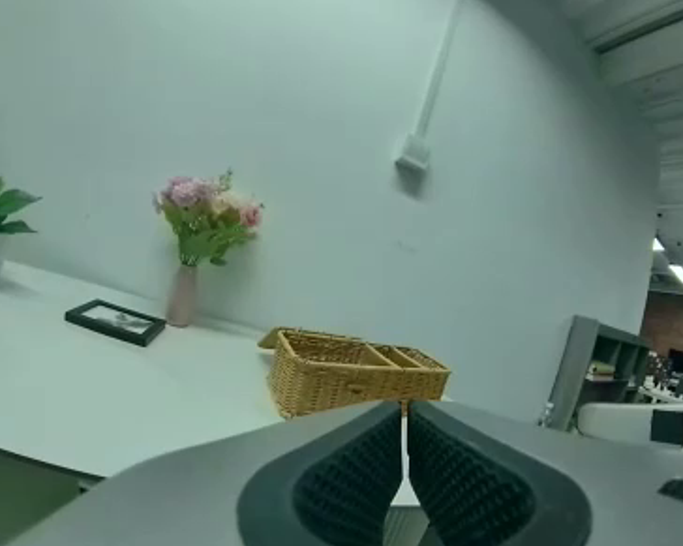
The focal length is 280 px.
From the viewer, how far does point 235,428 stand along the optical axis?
1.123ft

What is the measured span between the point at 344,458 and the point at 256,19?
3.429 feet

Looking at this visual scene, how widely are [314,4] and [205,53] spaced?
37.6 cm

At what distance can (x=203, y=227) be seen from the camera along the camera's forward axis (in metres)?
0.581

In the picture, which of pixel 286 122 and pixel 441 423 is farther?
pixel 286 122

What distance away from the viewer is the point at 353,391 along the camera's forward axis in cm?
43.0

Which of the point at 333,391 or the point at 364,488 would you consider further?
the point at 333,391

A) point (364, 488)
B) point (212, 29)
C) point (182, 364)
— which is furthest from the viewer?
point (212, 29)

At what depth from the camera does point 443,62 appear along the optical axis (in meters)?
0.823

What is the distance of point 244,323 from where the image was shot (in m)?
0.763

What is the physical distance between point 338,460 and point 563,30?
2.056 m

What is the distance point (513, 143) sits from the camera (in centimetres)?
91.6

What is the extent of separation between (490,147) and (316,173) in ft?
2.146

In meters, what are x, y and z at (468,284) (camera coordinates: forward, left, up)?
(0.910, -0.434, -0.042)

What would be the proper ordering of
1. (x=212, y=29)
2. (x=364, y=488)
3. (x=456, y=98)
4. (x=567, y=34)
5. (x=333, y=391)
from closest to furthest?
(x=364, y=488), (x=333, y=391), (x=212, y=29), (x=456, y=98), (x=567, y=34)

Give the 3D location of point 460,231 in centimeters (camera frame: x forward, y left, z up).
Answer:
(88.8, -39.7, 14.0)

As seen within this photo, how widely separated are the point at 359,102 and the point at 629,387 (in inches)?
84.20

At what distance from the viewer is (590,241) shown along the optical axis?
42.36 inches

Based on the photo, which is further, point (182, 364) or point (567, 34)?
point (567, 34)

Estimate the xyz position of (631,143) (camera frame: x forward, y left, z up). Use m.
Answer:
(1.160, -1.871, 0.876)

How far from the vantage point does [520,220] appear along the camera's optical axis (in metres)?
0.950

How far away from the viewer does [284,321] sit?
78.5cm

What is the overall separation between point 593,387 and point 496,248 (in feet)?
3.066
